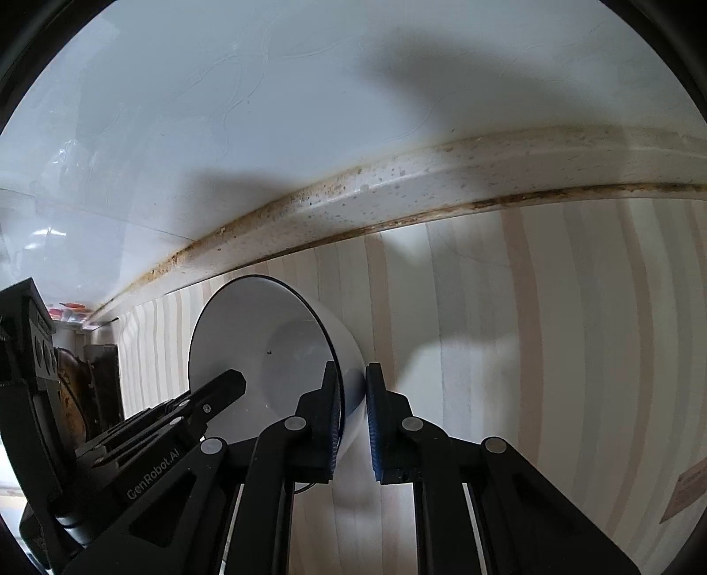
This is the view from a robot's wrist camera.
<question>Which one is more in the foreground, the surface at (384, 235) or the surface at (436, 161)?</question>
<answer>The surface at (436, 161)</answer>
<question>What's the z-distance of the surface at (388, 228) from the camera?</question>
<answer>16.2 cm</answer>
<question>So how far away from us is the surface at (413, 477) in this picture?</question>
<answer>6.3 cm</answer>
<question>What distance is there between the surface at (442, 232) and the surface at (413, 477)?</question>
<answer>12.6 cm</answer>
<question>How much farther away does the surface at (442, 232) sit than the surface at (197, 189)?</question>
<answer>2.5 cm</answer>
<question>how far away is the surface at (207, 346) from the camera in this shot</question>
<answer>15.4 cm</answer>
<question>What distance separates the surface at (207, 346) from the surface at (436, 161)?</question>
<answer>16.7 cm</answer>
